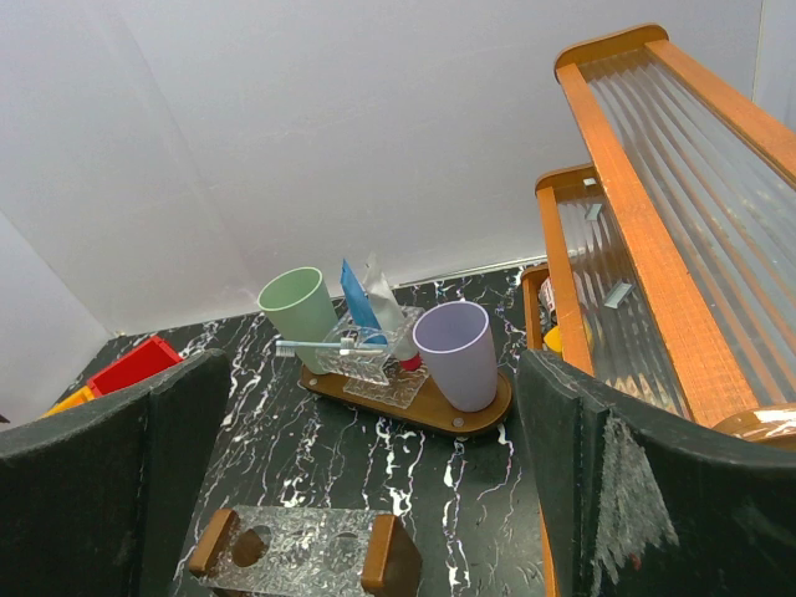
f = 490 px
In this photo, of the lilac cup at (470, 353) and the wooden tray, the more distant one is the wooden tray.
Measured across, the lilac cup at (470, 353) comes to 69 millimeters.
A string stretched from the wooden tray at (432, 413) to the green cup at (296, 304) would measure 202 millimeters.
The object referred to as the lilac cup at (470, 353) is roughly 117 millimeters long.
